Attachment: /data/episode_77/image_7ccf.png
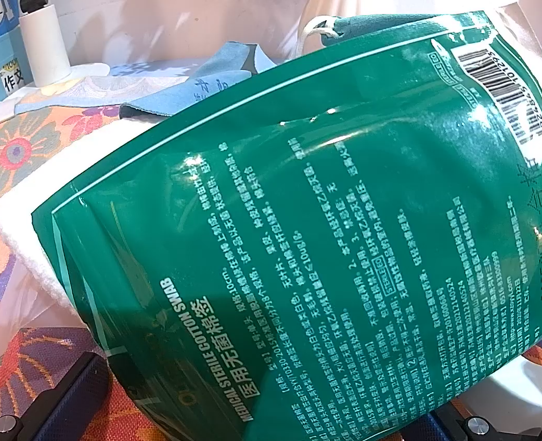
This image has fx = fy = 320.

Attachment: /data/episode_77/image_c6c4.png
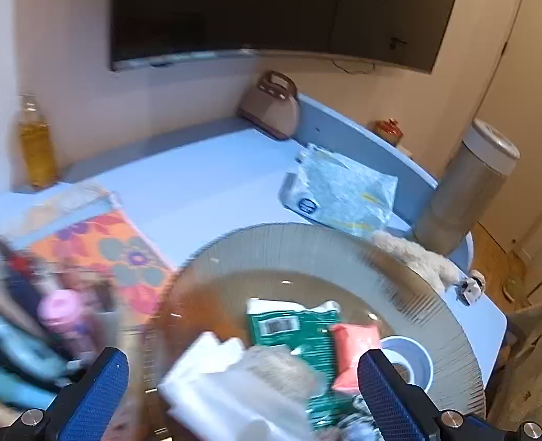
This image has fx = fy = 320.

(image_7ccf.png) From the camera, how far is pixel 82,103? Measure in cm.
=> Pixel 82,103 sits about 22.9 cm away.
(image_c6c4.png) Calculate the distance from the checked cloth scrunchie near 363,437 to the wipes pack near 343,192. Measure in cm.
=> That's roughly 27.3 cm.
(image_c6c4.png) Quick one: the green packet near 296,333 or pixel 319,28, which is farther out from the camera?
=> Pixel 319,28 sits farther back.
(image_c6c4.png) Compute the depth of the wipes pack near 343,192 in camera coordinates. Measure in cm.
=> 37.2 cm, roughly.
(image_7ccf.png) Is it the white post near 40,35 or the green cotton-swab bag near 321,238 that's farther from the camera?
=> It's the white post.
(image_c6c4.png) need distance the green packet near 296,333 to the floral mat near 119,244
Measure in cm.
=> I get 18.4 cm.
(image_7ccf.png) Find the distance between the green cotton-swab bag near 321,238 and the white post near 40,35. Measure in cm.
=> About 38.8 cm apart.
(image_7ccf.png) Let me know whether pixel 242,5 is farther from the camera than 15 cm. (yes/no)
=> Yes
